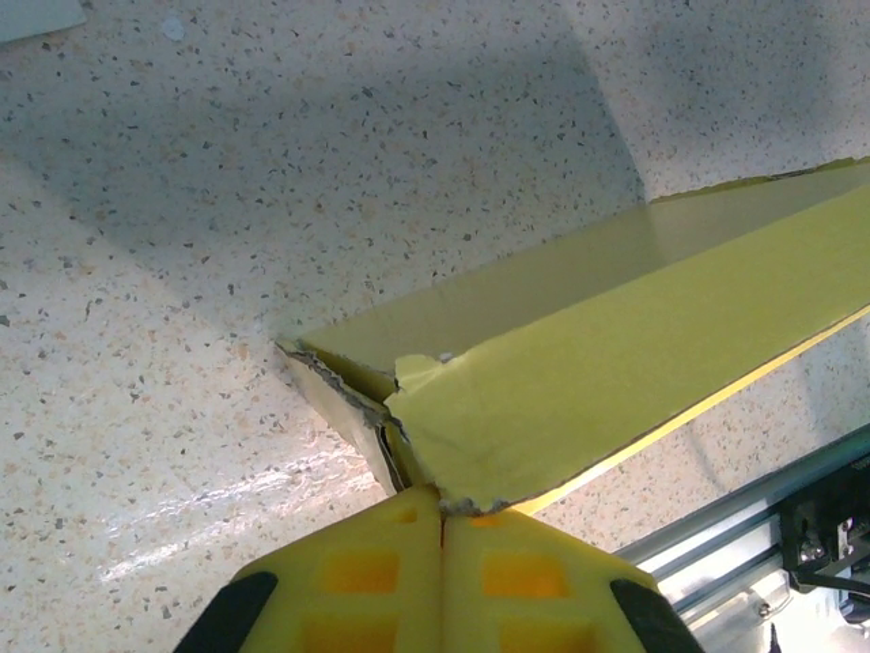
the box at (x=612, y=354) horizontal side vs hand - Right.
forward gap from the fingertips along the tool axis to the box at (x=612, y=354) - 2.7 centimetres.
